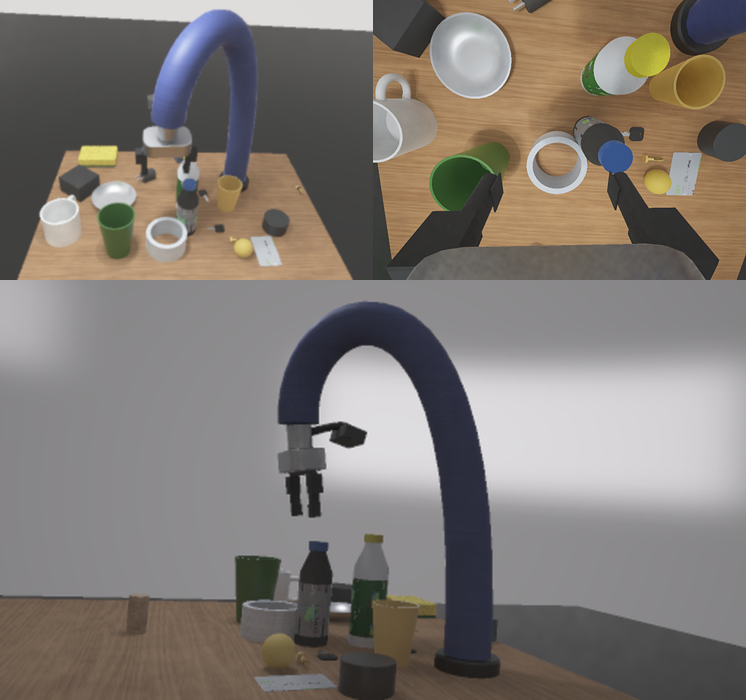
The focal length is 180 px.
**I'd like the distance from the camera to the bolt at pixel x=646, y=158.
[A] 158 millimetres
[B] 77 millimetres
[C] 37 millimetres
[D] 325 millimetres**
[D]

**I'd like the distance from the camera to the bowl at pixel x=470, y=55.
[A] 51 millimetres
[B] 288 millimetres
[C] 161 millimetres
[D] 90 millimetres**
[B]

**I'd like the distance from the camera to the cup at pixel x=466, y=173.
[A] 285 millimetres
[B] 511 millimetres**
[A]

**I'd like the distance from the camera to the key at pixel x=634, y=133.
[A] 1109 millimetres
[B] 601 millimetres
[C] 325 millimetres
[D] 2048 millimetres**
[C]

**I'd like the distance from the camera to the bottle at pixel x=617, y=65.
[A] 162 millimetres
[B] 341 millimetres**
[A]

